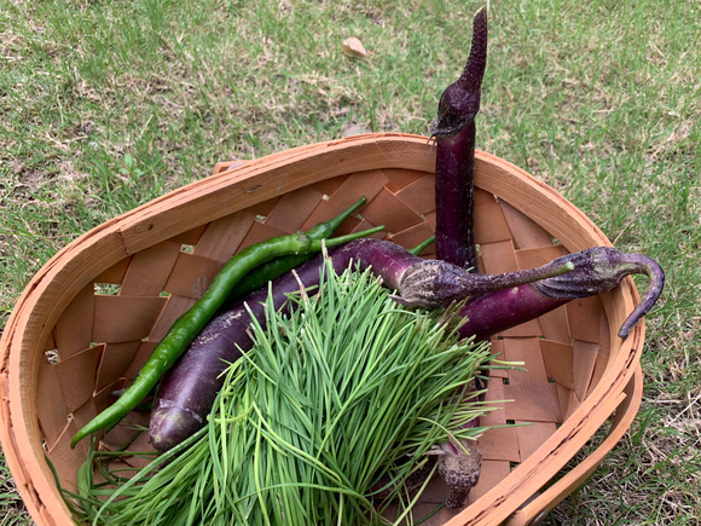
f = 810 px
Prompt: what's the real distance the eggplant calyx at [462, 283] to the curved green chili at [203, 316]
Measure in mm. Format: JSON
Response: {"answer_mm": 148}

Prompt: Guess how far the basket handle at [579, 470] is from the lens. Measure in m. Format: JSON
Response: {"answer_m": 0.368}

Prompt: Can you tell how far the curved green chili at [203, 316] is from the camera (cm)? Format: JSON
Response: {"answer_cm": 46.0}

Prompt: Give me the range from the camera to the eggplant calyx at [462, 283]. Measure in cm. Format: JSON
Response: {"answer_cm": 42.9}

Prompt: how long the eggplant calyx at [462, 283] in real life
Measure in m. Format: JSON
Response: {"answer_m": 0.097}

